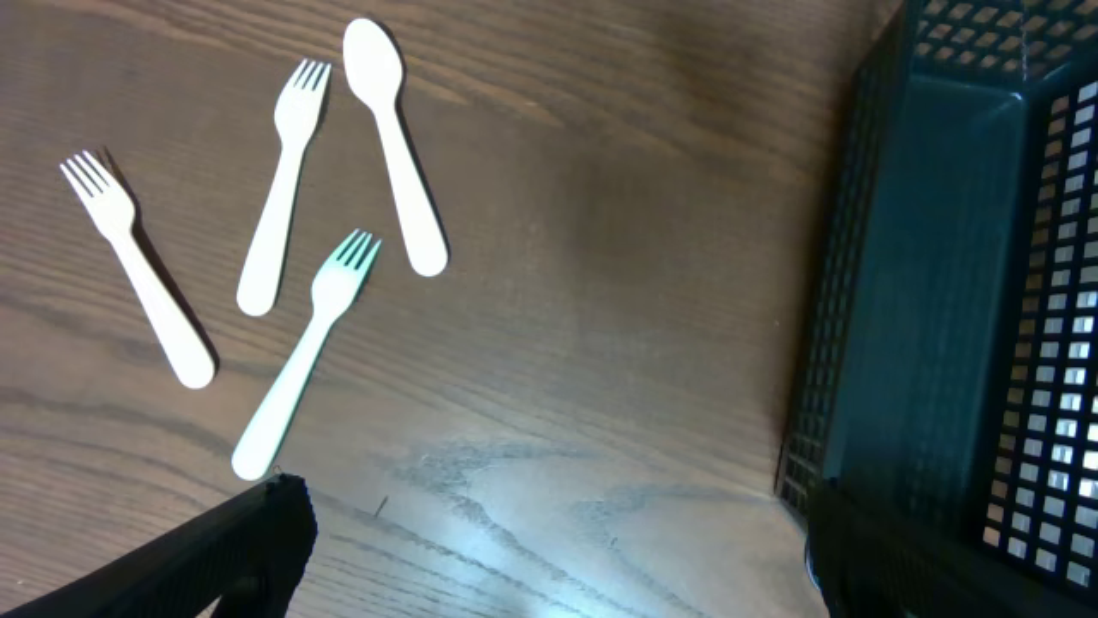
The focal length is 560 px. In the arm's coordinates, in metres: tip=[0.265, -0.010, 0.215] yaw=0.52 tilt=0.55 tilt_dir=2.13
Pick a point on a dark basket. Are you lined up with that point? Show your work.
Dark basket: at (944, 412)
Going straight down, the gripper lands at: (560, 407)
Gap right in the picture: about 0.213 m
Gap up in the picture: about 0.000 m
Picture right, in the arm's axes = (cos(yaw), sin(yaw)) = (cos(0.52), sin(0.52)) = (0.868, 0.497)
Picture up, in the arm's axes = (-sin(yaw), cos(yaw)) = (-0.497, 0.868)
Move = gap right * picture right + gap up * picture up = 0.213 * (0.868, 0.497) + 0.000 * (-0.497, 0.868) = (0.185, 0.106) m
Target = tip + move = (0.265, -0.010) + (0.185, 0.106) = (0.450, 0.096) m
Length of the move = sqrt(0.185^2 + 0.106^2) = 0.213 m
Lined up (within 0.02 m)? 0.213 >= 0.02, so no
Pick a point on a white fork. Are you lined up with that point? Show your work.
White fork: at (105, 198)
Going straight down, the gripper lands at: (560, 407)
Gap right in the picture: about -0.281 m
Gap up in the picture: about 0.124 m
Picture right, in the arm's axes = (cos(yaw), sin(yaw)) = (cos(0.52), sin(0.52)) = (0.868, 0.497)
Picture up, in the arm's axes = (-sin(yaw), cos(yaw)) = (-0.497, 0.868)
Move = gap right * picture right + gap up * picture up = -0.281 * (0.868, 0.497) + 0.124 * (-0.497, 0.868) = (-0.306, -0.032) m
Target = tip + move = (0.265, -0.010) + (-0.306, -0.032) = (-0.041, -0.042) m
Length of the move = sqrt((-0.306)^2 + (-0.032)^2) = 0.308 m
Lined up (within 0.02 m)? 0.308 >= 0.02, so no
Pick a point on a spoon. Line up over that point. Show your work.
Spoon: at (371, 60)
Going straight down, the gripper lands at: (560, 407)
Gap right in the picture: about -0.116 m
Gap up in the picture: about 0.207 m
Picture right, in the arm's axes = (cos(yaw), sin(yaw)) = (cos(0.52), sin(0.52)) = (0.868, 0.497)
Picture up, in the arm's axes = (-sin(yaw), cos(yaw)) = (-0.497, 0.868)
Move = gap right * picture right + gap up * picture up = -0.116 * (0.868, 0.497) + 0.207 * (-0.497, 0.868) = (-0.204, 0.122) m
Target = tip + move = (0.265, -0.010) + (-0.204, 0.122) = (0.061, 0.112) m
Length of the move = sqrt((-0.204)^2 + 0.122^2) = 0.238 m
Lined up to begin with (within 0.02 m)? 0.238 >= 0.02, so no
